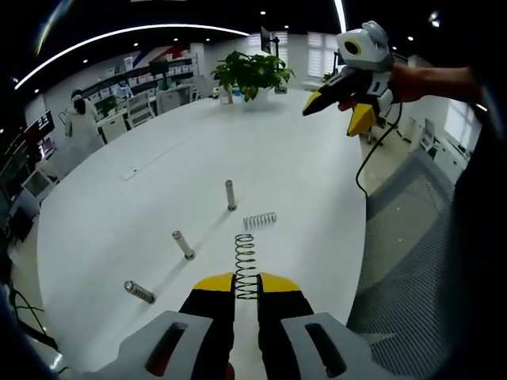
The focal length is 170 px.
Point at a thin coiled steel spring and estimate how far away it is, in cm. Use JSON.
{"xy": [245, 264], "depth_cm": 21.9}
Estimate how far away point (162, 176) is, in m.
0.38
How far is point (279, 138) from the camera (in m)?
0.50
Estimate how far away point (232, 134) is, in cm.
54.0
